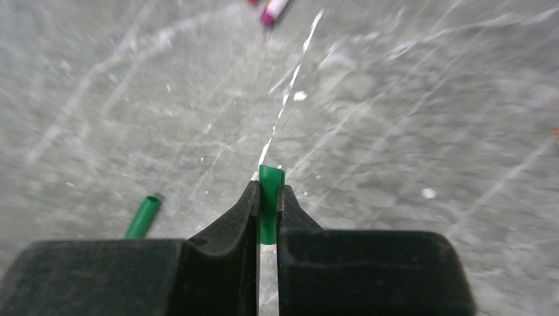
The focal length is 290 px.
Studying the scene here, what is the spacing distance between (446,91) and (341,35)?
8.2 centimetres

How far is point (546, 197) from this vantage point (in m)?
0.181

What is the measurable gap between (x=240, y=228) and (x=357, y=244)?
0.200ft

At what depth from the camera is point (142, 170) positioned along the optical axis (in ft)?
0.759

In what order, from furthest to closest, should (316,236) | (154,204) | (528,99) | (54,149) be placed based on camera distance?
1. (54,149)
2. (154,204)
3. (528,99)
4. (316,236)

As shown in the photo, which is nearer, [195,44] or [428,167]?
[428,167]

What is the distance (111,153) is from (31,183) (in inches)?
3.37

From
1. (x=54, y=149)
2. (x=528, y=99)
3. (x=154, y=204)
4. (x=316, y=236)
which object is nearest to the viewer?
(x=316, y=236)

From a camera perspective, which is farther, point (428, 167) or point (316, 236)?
point (428, 167)

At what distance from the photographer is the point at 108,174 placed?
23.7cm

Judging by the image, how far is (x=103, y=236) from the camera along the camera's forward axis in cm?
23.7

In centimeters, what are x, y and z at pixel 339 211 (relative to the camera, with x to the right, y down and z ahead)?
(3.9, 3.9, 20.4)

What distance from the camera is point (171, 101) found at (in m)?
0.227

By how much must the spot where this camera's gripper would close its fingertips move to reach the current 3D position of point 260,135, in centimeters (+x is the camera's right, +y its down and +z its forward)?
(-1.2, -3.4, 6.5)

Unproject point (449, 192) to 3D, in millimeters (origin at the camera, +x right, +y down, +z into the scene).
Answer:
(111, 24, 191)

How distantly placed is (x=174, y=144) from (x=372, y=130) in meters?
0.151

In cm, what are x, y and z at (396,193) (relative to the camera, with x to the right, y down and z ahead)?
(7.7, 2.6, 19.7)

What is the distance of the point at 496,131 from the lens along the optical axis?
187 millimetres

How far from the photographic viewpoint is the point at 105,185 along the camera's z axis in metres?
0.237

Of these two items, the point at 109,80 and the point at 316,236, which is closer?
the point at 316,236

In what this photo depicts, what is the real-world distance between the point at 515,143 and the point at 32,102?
1.254 ft

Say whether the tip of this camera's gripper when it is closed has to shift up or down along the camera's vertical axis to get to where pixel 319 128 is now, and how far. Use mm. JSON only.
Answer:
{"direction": "up", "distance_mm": 39}

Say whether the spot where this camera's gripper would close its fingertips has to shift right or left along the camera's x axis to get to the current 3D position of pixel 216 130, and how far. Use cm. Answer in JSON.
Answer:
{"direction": "left", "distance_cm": 4.7}

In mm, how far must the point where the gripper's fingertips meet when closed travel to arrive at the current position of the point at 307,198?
64

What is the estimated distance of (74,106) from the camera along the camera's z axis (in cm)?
24.3

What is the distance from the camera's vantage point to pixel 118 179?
235 mm

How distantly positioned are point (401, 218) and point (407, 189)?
0.020 meters
